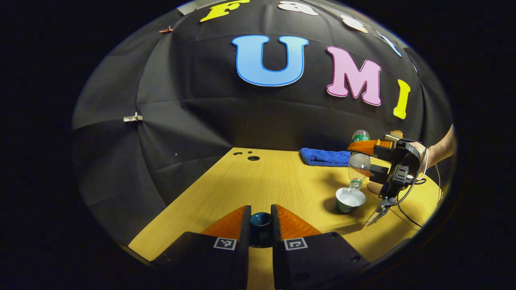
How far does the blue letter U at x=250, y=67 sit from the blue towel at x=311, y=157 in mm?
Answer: about 523 millimetres
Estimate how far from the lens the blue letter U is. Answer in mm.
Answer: about 458 millimetres
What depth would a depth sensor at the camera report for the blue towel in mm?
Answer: about 551 millimetres
